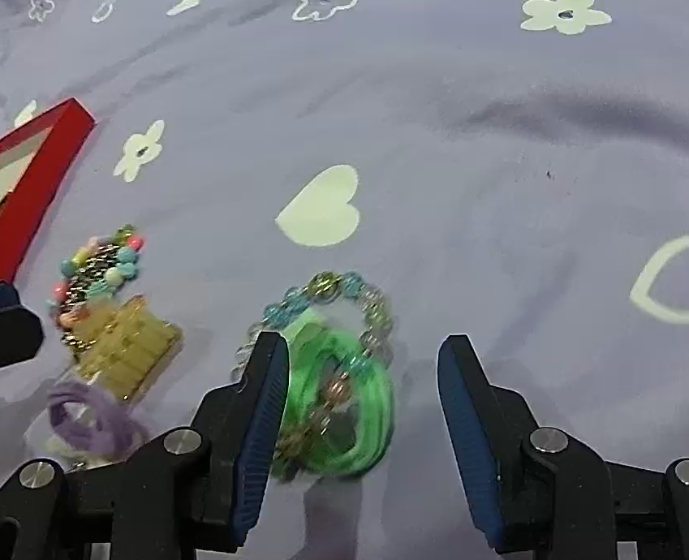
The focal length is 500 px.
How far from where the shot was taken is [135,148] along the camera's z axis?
281 millimetres

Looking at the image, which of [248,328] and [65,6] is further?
[65,6]

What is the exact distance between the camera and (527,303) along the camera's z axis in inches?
5.46

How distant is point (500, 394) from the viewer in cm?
9.6

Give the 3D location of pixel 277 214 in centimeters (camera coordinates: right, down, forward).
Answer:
(-2.8, -2.7, 20.4)

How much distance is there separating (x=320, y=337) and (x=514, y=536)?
3.69 inches

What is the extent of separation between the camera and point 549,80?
0.558 feet

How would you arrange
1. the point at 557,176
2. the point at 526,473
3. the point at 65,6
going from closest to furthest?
the point at 526,473, the point at 557,176, the point at 65,6

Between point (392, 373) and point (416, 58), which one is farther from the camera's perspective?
point (416, 58)

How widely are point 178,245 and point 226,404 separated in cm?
14.2

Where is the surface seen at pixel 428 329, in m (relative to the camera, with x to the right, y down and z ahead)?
(0.026, 0.015, 0.151)

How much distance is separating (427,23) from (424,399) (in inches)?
7.03

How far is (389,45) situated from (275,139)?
0.072 meters

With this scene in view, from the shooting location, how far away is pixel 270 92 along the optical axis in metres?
0.245

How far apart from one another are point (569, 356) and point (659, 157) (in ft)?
0.263

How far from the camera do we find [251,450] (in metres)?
0.086

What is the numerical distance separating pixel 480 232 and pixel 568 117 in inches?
2.24

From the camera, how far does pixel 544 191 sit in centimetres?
15.6

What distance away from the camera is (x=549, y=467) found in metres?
0.073

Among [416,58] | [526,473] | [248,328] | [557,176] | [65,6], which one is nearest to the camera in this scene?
[526,473]

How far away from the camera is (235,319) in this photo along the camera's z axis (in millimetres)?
186

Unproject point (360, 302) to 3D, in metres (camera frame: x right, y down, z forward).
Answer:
(0.005, 0.007, 0.166)

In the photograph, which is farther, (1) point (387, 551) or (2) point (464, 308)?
(2) point (464, 308)
